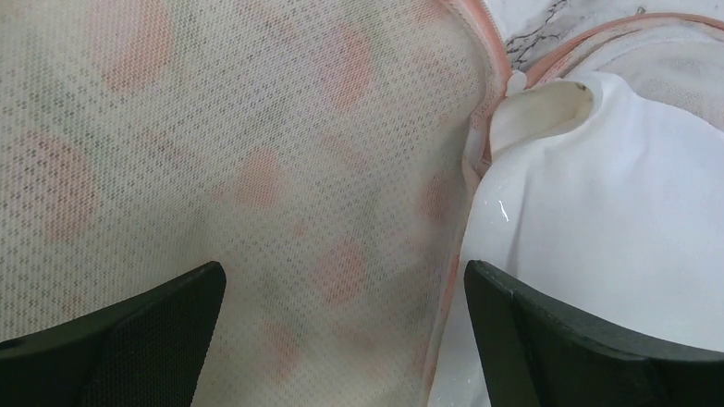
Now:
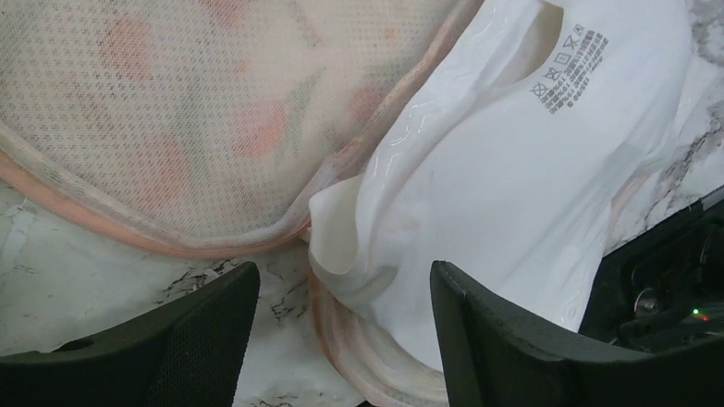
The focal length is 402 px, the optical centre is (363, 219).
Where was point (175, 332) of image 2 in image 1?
on the gripper
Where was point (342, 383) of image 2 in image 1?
out of view
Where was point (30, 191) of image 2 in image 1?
out of view
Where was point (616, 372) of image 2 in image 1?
on the gripper
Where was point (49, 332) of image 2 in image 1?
out of view
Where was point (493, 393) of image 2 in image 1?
on the gripper
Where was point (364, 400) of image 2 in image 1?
out of view
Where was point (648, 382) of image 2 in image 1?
on the gripper
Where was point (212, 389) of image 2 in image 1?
on the gripper
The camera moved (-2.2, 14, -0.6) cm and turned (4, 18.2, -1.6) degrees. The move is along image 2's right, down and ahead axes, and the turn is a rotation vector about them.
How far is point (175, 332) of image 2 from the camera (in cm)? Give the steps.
Match in image 1: it moves with the camera, so can't triangulate
Depth by eye ≈ 8.2 cm
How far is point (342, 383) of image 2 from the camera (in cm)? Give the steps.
Match in image 1: out of view, so can't triangulate
Depth by eye ≈ 21.0 cm
